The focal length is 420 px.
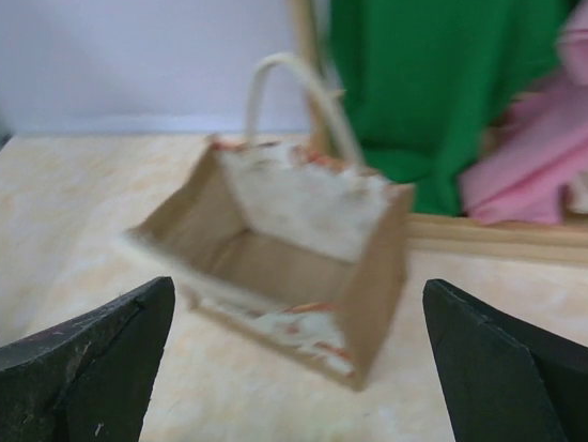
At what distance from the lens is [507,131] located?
38.0 centimetres

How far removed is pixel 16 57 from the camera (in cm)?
70.1

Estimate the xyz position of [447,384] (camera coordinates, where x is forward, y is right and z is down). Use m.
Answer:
(0.123, 0.046, 0.049)

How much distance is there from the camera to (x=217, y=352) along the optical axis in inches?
17.69

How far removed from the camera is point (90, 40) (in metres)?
0.646

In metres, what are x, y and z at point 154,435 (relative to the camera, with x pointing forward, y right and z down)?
(0.408, -0.137, 0.210)

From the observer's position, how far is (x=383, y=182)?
350mm

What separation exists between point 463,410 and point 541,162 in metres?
0.284

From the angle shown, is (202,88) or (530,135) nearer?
(530,135)

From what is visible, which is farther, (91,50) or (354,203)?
(91,50)

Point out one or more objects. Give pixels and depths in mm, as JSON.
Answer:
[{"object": "canvas bag", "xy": [289, 255], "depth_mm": 503}]

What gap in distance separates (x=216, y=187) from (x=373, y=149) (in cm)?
23.1

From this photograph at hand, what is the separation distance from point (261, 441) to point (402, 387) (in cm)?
14.2

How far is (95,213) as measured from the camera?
622 millimetres

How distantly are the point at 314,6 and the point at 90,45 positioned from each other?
0.411 meters

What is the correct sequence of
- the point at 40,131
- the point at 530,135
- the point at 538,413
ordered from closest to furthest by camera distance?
the point at 538,413, the point at 530,135, the point at 40,131

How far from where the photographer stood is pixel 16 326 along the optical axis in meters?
0.520

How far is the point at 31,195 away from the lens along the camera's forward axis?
676 millimetres
